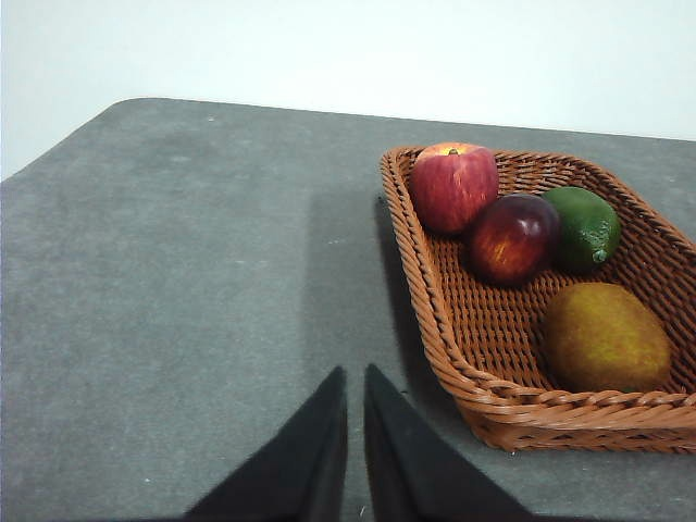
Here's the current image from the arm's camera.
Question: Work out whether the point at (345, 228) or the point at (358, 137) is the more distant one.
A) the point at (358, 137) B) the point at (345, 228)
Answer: A

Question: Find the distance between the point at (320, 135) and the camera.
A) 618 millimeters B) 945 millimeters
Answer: A

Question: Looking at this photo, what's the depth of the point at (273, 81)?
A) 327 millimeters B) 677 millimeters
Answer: B

